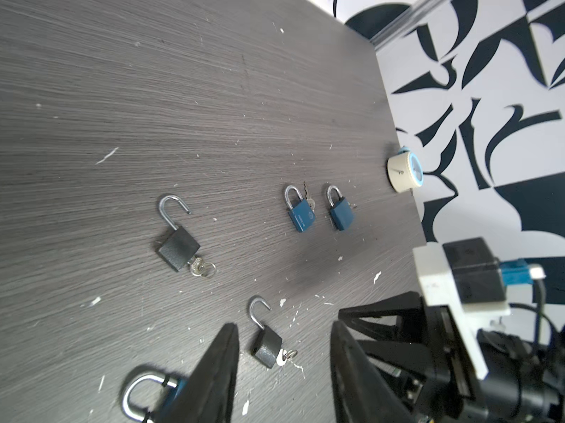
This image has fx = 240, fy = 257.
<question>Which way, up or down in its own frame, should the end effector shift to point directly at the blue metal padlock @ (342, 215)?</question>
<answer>down</answer>
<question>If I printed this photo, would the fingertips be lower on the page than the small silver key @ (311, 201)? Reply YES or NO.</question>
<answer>YES</answer>
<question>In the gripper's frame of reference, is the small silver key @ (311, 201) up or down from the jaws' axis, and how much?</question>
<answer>down: 8.1 centimetres</answer>
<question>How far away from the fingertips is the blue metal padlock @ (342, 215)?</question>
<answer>32.4 centimetres</answer>
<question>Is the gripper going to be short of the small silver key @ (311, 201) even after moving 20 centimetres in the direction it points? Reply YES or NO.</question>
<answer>YES</answer>
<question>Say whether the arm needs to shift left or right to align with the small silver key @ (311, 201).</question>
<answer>right</answer>
